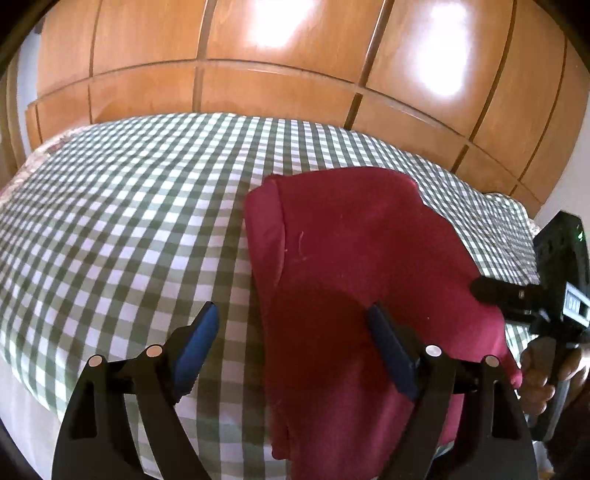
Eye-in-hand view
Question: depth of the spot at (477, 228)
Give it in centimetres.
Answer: 38.9 centimetres

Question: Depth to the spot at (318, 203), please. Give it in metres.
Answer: 0.192 metres

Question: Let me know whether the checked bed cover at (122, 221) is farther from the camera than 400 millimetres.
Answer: no

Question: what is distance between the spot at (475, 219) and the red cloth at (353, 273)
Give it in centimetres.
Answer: 46.8 centimetres

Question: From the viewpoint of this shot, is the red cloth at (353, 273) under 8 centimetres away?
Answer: no

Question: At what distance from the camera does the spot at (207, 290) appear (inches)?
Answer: 6.7 inches

